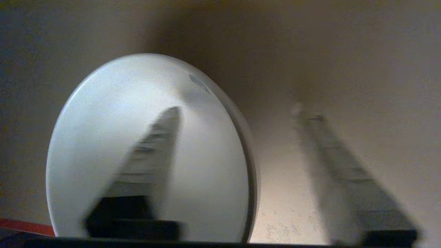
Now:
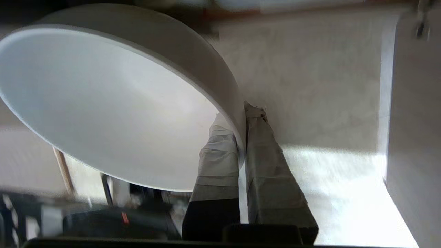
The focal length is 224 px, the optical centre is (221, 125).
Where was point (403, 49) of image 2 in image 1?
out of view
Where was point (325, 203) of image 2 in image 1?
out of view
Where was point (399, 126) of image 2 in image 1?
out of view
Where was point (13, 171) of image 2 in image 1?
out of view
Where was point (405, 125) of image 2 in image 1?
out of view
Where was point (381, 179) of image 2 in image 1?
out of view
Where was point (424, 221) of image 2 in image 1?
out of view
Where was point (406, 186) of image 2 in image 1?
out of view
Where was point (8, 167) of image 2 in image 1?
out of view
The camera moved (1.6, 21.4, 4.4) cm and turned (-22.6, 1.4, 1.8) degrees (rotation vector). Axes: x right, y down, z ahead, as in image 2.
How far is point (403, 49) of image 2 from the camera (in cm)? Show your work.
Same point in image 1: out of view, so can't triangulate
Depth by eye ≈ 43.6 cm
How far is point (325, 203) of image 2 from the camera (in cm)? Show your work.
Same point in image 1: out of view, so can't triangulate
Depth by eye ≈ 70.3 cm
